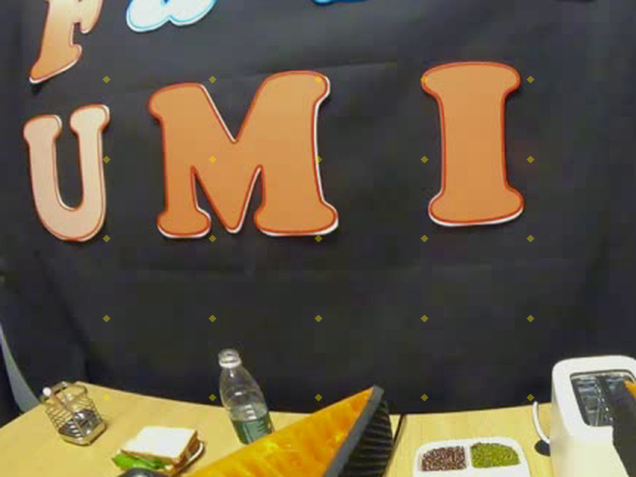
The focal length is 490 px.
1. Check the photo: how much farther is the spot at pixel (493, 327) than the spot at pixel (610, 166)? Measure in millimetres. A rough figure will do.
105
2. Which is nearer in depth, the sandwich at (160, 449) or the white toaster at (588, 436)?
white toaster
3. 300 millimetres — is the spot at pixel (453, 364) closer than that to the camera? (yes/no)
no
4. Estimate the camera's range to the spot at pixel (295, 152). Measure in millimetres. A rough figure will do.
817
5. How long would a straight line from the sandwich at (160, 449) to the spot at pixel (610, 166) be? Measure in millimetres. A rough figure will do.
935
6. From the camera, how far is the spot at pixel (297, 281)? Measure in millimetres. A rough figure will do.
859
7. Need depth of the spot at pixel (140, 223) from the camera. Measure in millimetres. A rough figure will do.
906
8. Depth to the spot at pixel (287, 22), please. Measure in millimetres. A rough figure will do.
788
